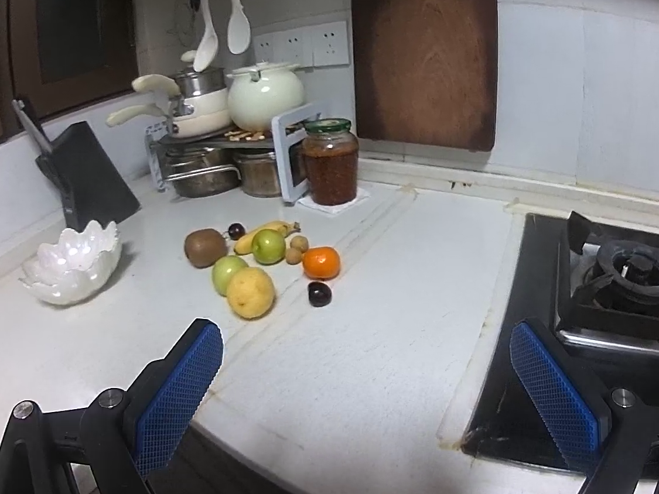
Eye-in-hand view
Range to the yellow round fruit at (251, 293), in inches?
14.5in
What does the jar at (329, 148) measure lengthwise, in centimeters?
15.3cm
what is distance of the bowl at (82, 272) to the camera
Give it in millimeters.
379mm
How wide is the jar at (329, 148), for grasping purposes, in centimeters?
9.2cm
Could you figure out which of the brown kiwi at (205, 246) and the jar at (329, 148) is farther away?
the jar
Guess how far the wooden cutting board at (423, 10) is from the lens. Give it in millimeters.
540mm
